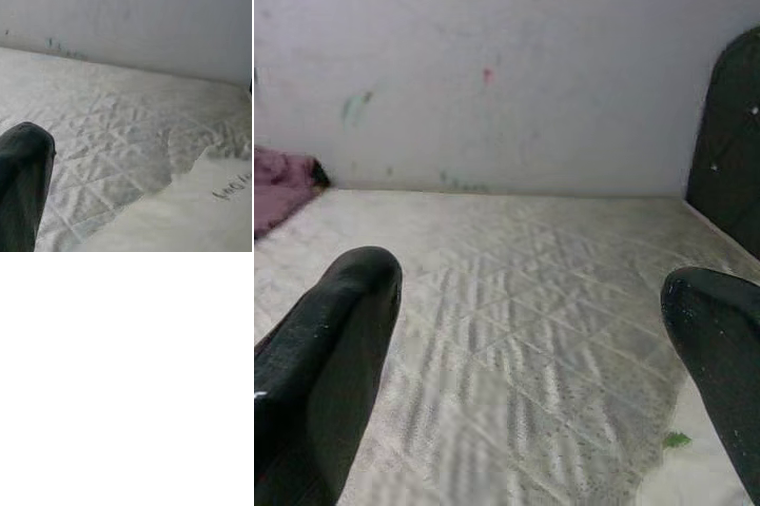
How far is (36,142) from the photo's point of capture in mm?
91

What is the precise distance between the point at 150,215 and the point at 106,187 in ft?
0.96

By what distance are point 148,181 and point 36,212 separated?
2.487ft

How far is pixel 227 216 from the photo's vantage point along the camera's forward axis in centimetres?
49.8

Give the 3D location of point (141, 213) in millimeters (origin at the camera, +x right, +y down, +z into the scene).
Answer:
(23, 129, 530)

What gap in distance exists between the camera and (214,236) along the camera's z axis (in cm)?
45.9

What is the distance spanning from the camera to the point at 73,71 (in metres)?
1.39

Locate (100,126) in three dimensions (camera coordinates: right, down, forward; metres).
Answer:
(-0.074, 0.002, 1.036)

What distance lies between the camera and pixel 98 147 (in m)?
0.94

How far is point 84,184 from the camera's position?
0.80m

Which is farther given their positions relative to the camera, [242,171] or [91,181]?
[91,181]

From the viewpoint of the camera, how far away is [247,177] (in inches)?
23.99

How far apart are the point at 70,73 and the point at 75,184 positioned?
67.9 cm

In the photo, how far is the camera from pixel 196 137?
3.424ft

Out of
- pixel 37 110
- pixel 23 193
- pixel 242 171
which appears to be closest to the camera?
pixel 23 193

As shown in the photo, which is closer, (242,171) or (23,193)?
(23,193)

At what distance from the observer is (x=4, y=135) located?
0.09 metres

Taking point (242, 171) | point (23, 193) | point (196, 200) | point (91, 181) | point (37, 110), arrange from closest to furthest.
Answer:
point (23, 193) < point (196, 200) < point (242, 171) < point (91, 181) < point (37, 110)

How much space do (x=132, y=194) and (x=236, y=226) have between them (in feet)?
1.10

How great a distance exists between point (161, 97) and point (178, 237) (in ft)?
2.77

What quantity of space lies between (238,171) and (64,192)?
1.187 ft

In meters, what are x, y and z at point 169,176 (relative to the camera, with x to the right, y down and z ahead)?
(0.105, 0.122, 0.863)
